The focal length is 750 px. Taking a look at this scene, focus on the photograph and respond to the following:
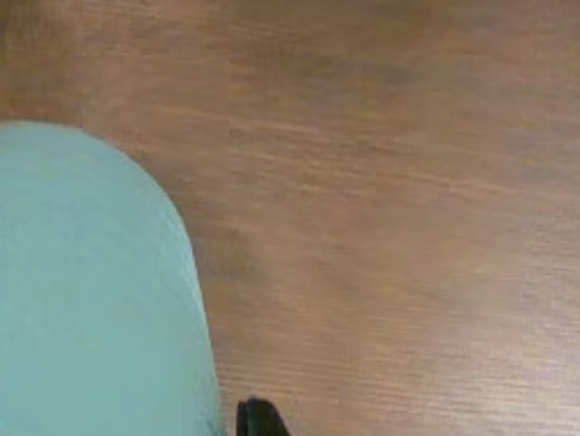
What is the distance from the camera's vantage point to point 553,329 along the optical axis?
0.223m

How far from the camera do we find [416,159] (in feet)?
0.689

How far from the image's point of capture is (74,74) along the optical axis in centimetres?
20.2

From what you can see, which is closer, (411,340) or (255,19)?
(255,19)

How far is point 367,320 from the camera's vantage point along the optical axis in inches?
8.70

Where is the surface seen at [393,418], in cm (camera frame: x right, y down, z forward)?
(3.0, 6.0, 22.9)

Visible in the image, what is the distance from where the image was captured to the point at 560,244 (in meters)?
0.217

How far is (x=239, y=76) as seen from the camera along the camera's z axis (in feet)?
0.666

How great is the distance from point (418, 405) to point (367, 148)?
0.258 feet

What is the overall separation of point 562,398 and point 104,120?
0.511 ft

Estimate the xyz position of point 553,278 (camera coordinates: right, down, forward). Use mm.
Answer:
(74, 17, 219)

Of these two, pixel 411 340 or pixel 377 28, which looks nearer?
pixel 377 28

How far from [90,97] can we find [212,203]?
0.045 m

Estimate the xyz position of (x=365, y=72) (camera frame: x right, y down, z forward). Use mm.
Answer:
(20, -40, 204)

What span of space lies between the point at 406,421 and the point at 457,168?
77mm

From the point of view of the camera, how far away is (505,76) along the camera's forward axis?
8.07 inches

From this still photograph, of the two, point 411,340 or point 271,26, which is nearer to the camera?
point 271,26

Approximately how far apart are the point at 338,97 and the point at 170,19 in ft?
0.166

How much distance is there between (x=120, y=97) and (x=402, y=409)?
123mm

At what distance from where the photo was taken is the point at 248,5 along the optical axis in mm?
199

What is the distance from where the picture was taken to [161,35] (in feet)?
0.655
